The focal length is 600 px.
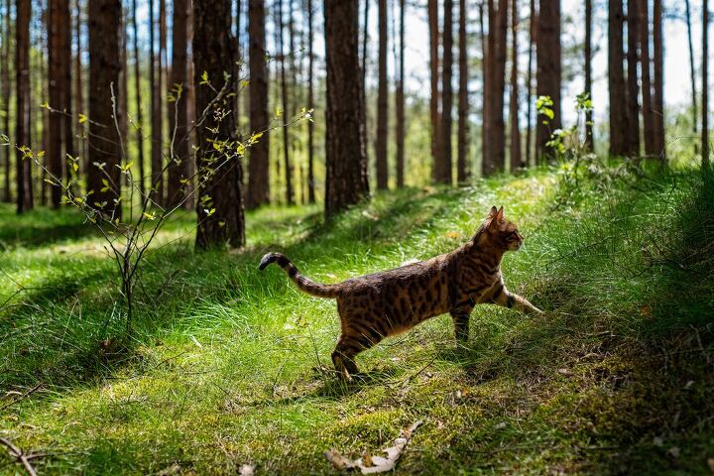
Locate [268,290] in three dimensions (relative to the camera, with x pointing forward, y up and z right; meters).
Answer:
(5.76, -0.50, -0.85)

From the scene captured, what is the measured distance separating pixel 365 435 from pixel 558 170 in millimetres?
5562

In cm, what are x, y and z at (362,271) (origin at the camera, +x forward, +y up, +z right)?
(604, -33, 5)

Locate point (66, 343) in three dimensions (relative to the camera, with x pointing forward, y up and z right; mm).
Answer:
(4957, -872, -2394)

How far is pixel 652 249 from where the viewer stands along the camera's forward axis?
442cm

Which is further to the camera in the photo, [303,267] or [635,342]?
[303,267]

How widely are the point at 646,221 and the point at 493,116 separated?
11777 millimetres

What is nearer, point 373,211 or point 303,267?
point 303,267

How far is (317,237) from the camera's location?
853 centimetres

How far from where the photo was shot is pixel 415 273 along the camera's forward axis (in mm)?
4426

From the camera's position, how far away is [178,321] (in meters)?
5.23

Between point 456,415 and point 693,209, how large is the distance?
2505mm

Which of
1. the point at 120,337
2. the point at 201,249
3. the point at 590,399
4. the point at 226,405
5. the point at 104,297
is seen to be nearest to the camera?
the point at 590,399

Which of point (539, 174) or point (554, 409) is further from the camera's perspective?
point (539, 174)

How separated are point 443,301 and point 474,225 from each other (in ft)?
8.00

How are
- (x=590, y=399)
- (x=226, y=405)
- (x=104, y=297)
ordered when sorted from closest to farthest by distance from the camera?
1. (x=590, y=399)
2. (x=226, y=405)
3. (x=104, y=297)

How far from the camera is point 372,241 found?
739 cm

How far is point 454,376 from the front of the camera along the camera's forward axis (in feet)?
13.3

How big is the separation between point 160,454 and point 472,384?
196cm

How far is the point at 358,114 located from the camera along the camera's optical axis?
31.9 feet

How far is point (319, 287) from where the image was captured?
14.1 ft

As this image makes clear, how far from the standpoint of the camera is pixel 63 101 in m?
18.5

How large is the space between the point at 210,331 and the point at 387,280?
1715 mm
